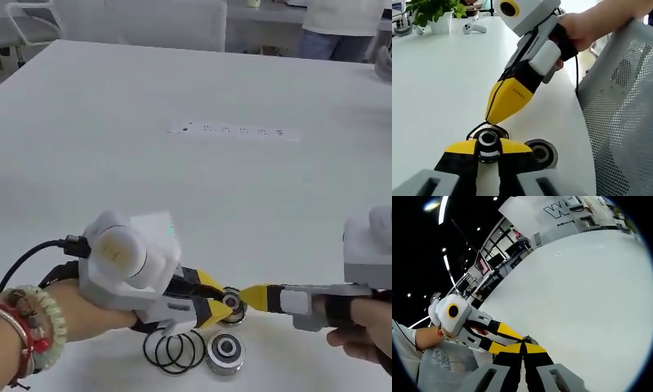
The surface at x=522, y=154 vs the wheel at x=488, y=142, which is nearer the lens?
the surface at x=522, y=154
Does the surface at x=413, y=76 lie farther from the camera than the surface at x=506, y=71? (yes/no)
yes
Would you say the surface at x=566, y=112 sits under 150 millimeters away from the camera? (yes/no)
no
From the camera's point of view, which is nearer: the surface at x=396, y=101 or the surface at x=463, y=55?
the surface at x=396, y=101
